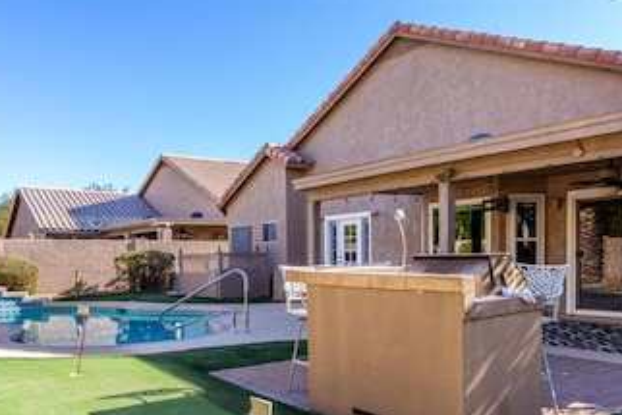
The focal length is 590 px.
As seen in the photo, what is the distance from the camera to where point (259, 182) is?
21.3m

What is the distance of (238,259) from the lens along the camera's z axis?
67.0 ft

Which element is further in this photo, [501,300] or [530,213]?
[530,213]

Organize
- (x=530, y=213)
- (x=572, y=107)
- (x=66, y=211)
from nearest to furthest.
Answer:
1. (x=572, y=107)
2. (x=530, y=213)
3. (x=66, y=211)

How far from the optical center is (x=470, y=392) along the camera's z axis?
449 cm

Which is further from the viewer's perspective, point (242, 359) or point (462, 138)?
point (462, 138)

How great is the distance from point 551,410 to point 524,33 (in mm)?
8872

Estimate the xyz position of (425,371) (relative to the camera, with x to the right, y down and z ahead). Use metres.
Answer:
(0.97, 1.38, 4.77)

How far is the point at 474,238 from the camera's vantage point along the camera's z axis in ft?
48.7

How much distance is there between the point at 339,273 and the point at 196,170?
29052mm

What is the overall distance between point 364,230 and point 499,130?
542 centimetres

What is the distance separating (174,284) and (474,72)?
14.8 m

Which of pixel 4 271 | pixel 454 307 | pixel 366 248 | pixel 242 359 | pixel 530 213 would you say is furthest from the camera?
pixel 4 271

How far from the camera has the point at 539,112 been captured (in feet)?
39.6

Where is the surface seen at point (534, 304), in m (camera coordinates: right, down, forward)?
(1.93, 0.83, 4.90)

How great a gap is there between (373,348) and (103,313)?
15.2m

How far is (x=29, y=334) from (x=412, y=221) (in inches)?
381

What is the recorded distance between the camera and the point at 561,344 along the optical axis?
9671 millimetres

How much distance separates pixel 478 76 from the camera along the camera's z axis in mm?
13576

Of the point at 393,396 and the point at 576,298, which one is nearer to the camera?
the point at 393,396

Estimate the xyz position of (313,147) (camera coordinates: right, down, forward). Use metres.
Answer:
(0.14, -1.85, 19.17)

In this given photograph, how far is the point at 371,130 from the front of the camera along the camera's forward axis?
16.8 meters

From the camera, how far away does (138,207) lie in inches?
1423
